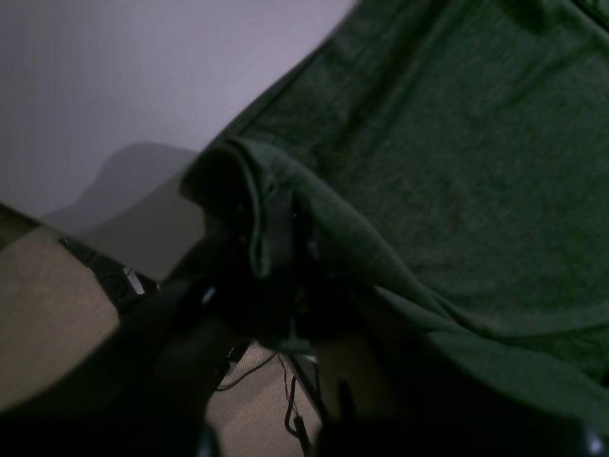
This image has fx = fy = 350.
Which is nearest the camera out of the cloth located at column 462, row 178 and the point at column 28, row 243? Depth-wise, of the cloth located at column 462, row 178 and the point at column 28, row 243, the nearer is the cloth located at column 462, row 178.
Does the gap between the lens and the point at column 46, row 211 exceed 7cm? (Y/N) Y
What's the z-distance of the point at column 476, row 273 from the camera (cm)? Looking through the camera, the point at column 476, row 273 is about 22.0cm away.
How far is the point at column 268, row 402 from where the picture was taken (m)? The estimated depth of the point at column 268, row 402 from the camera is 1.006m.
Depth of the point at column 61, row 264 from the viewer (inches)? In this image, the depth of the point at column 61, row 264 is roughly 31.4in.
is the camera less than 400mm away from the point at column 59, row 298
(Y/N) N
